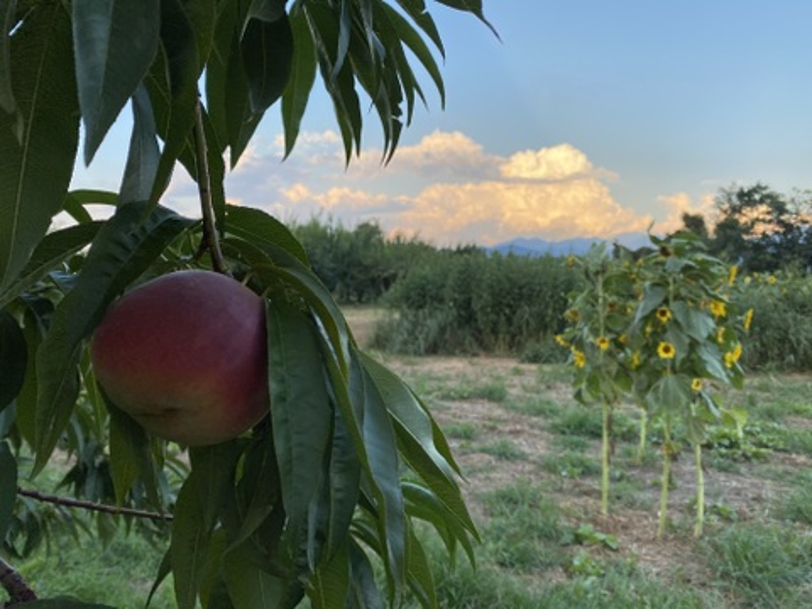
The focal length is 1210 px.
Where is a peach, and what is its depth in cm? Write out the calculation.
Position in the image: (186, 357)
Opposite edges: (109, 310), (268, 408)
Apparent span = sqrt((268 - 109)^2 + (408 - 310)^2) = 187 px
True span ≈ 7.4 cm
Depth = focal length * true span / apparent span = 1210 * 7.4 / 187 = 47.9 cm
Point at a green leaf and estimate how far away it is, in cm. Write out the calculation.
Position in the image: (92, 303)
Opposite edges: (34, 469), (146, 205)
Apparent span = sqrt((146 - 34)^2 + (469 - 205)^2) = 287 px
True span ≈ 11.3 cm
Depth = focal length * true span / apparent span = 1210 * 11.3 / 287 = 47.6 cm
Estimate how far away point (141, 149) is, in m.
0.481
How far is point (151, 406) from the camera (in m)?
0.484
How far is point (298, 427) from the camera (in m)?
0.467
